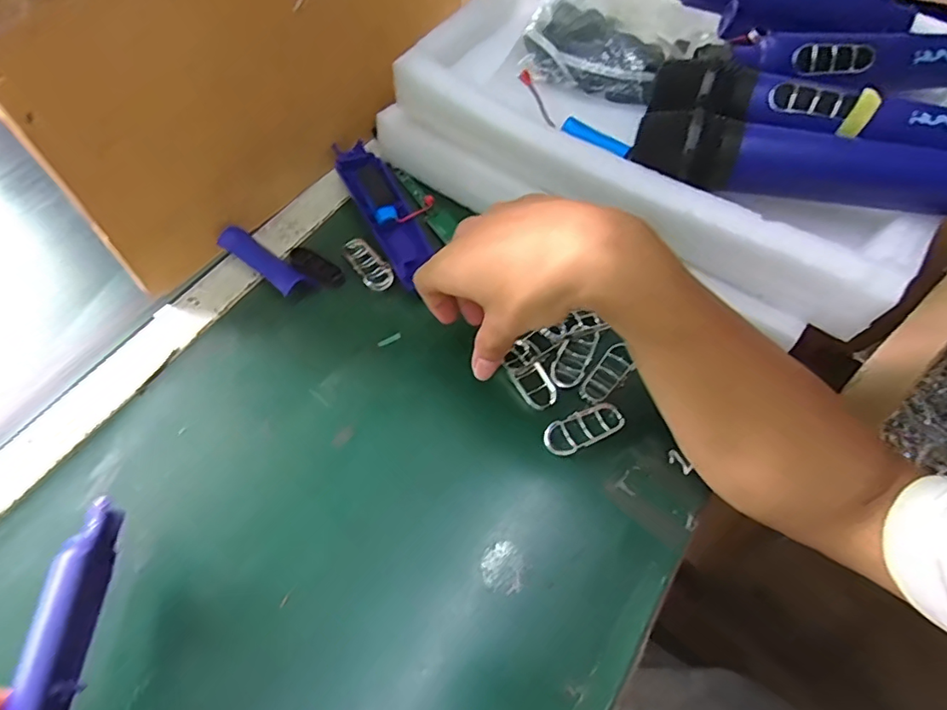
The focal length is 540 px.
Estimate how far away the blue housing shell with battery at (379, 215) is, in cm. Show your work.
Endpoints: (332, 144), (414, 288)
Actual size ≈ 13.6 cm
Apparent size = √((414 - 332)² + (288 - 144)²) = 166 px
Distance = focal length · actual size / apparent size = 540 · 13.6 / 166 = 44.2 cm
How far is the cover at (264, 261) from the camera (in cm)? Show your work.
Endpoints: (222, 231), (298, 289)
Actual size ≈ 7.4 cm
Apparent size = √((298 - 222)² + (289 - 231)²) = 96 px
Distance = focal length · actual size / apparent size = 540 · 7.4 / 96 = 41.6 cm
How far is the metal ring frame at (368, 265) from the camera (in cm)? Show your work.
Endpoints: (350, 240), (388, 289)
Actual size ≈ 4.8 cm
Apparent size = √((388 - 350)² + (289 - 240)²) = 62 px
Distance = focal length · actual size / apparent size = 540 · 4.8 / 62 = 41.8 cm
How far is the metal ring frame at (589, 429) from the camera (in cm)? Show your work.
Endpoints: (545, 446), (619, 411)
Actual size ≈ 5.3 cm
Apparent size = √((619 - 545)² + (446 - 411)²) = 82 px
Distance = focal length · actual size / apparent size = 540 · 5.3 / 82 = 34.9 cm
